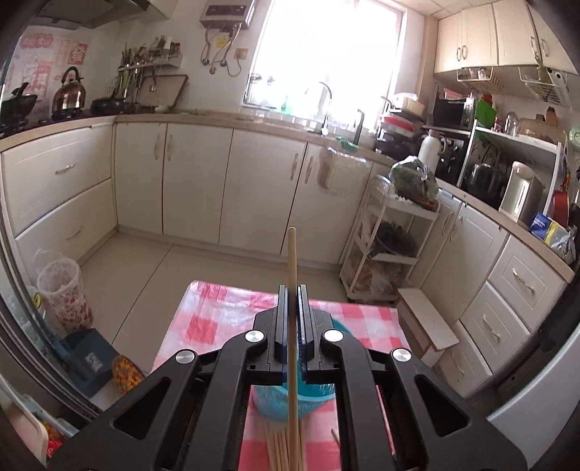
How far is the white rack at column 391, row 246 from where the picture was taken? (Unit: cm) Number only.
110.9
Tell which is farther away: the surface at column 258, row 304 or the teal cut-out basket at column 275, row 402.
surface at column 258, row 304
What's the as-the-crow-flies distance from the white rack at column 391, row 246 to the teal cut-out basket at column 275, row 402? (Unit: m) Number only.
1.078
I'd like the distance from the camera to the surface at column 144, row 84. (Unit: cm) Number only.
111.0
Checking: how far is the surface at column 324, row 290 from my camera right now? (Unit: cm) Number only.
124.0
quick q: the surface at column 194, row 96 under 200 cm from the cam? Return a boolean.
True
